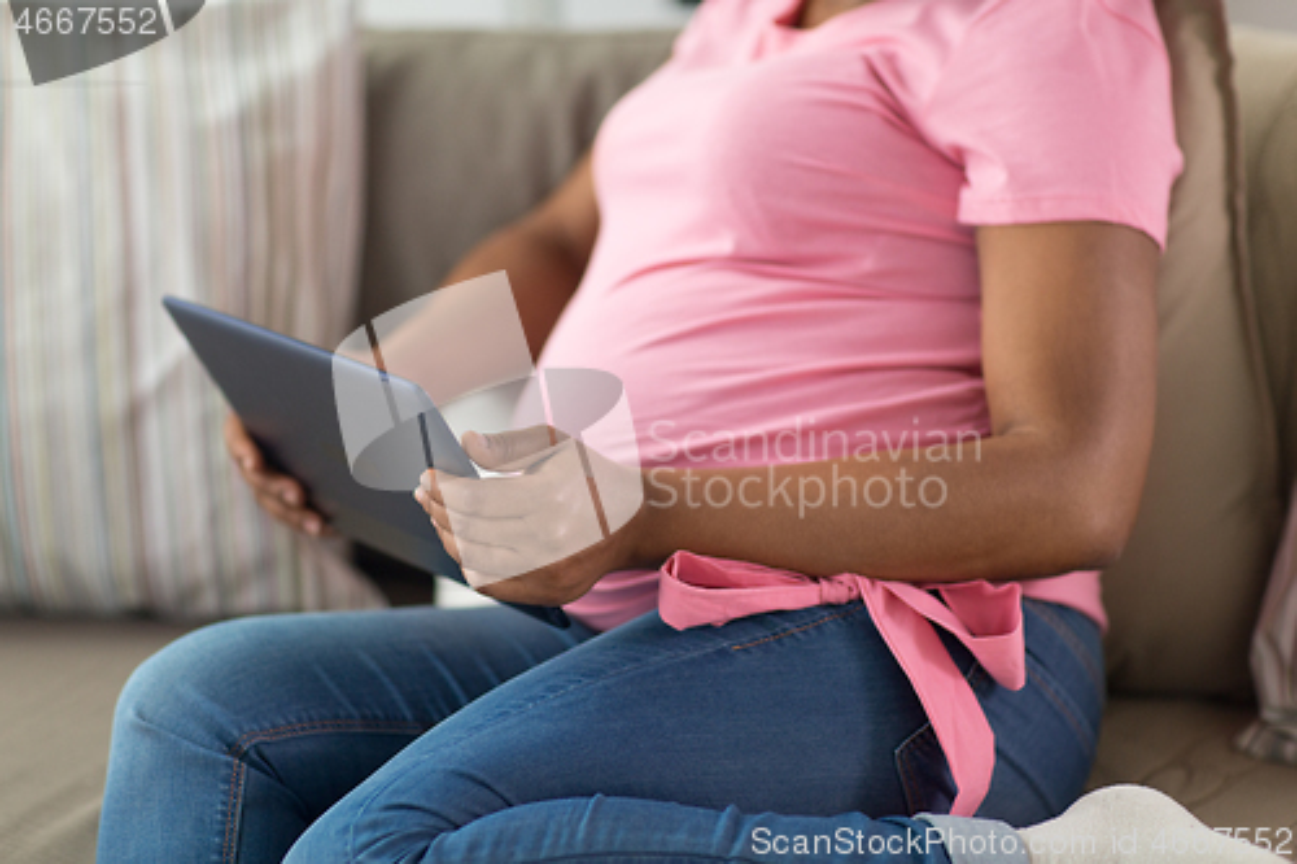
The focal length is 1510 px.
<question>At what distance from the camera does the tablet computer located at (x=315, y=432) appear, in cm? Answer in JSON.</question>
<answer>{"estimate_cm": 79.2}</answer>
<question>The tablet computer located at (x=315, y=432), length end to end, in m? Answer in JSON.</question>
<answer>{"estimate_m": 0.275}</answer>
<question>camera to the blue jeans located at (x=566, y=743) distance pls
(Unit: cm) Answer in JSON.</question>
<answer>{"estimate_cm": 69.4}</answer>
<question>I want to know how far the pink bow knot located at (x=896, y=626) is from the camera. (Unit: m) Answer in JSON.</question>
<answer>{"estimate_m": 0.735}</answer>
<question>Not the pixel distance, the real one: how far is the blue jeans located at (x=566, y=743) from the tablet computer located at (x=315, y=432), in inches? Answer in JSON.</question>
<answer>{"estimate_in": 8.7}</answer>
